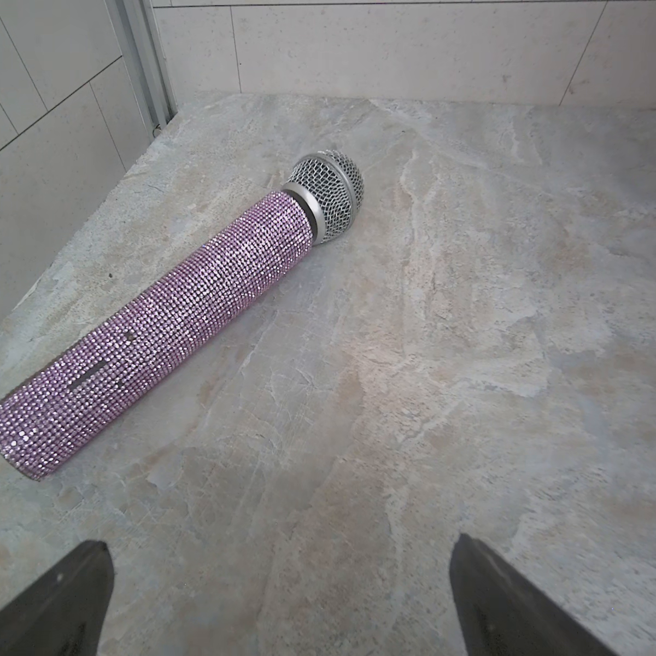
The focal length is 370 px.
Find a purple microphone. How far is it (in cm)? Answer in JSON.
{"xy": [170, 317], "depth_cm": 17.6}
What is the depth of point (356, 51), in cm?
33.9
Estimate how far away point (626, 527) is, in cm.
14.4
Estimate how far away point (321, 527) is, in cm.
15.2
